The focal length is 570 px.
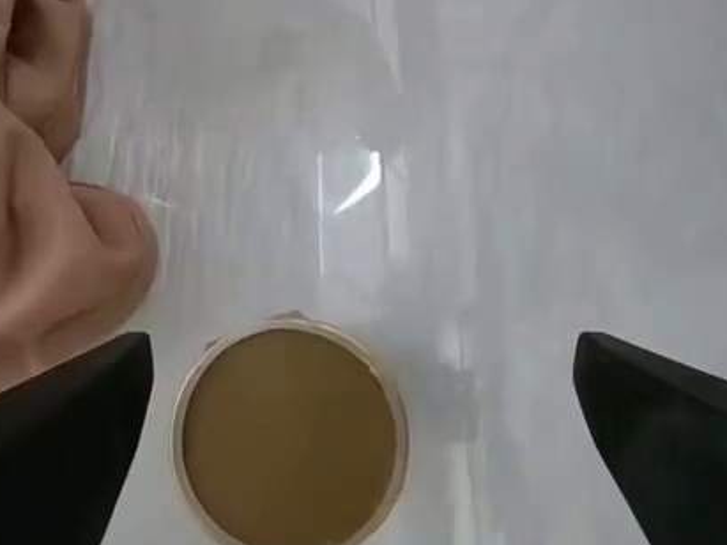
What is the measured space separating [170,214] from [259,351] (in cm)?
14.3

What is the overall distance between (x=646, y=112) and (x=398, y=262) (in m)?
0.133

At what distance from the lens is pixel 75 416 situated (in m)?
0.075

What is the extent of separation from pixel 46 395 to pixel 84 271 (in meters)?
0.163

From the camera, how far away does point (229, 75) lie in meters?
0.269

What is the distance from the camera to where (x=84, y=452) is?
3.09 inches

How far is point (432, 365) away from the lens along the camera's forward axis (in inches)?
9.97

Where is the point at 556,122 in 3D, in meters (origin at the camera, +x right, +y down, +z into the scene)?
(0.088, -0.069, 0.269)

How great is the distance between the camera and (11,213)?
22.0cm

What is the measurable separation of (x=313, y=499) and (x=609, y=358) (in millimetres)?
76

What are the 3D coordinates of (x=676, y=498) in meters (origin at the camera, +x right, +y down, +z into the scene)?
(0.044, 0.032, 0.085)

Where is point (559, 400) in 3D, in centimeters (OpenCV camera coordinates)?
(8.3, 5.5, 25.2)

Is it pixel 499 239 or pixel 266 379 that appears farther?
pixel 499 239

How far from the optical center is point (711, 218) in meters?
0.264

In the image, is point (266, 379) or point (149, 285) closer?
point (266, 379)

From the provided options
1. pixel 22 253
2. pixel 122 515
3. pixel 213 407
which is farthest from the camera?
pixel 122 515

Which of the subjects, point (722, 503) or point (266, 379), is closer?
point (722, 503)

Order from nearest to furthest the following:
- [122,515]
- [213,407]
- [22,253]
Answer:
[213,407] → [22,253] → [122,515]

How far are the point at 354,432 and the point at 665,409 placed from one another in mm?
72

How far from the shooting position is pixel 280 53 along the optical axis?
0.271 metres

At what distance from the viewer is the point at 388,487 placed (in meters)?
0.137

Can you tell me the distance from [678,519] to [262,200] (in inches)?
8.25

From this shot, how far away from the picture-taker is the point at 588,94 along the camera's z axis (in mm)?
271
